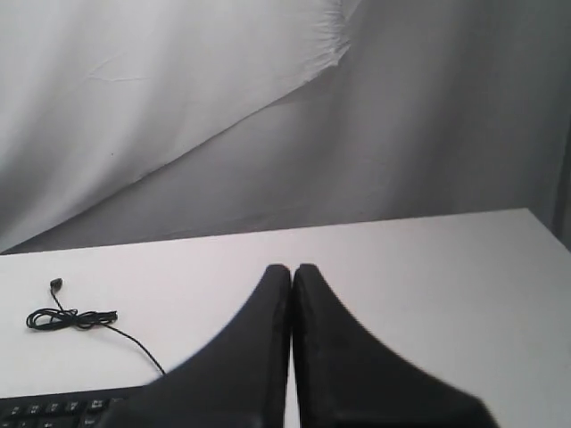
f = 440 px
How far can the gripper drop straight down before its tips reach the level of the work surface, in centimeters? 27.9 centimetres
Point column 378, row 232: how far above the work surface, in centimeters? 0.0 centimetres
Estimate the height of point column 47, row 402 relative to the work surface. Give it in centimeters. 2.3 centimetres
